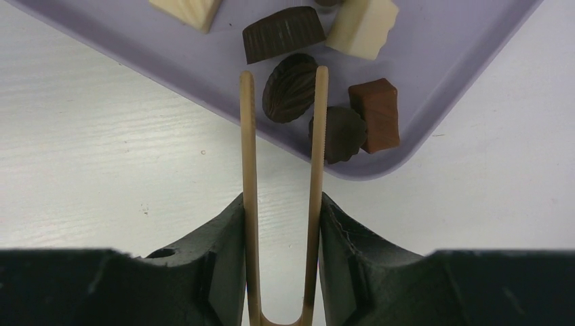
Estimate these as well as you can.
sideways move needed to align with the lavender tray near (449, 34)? 8.4 cm right.
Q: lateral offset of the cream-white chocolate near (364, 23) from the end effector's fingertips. 3.3 cm right.
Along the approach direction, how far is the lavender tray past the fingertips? About 6.2 cm.
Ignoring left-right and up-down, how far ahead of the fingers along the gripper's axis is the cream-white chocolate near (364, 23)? About 3.6 cm.
